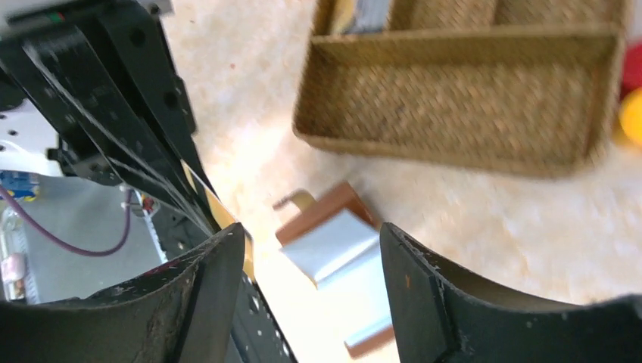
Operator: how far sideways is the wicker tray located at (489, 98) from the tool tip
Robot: right: 160mm
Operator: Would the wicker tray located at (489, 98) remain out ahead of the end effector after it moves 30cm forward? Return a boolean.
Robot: false
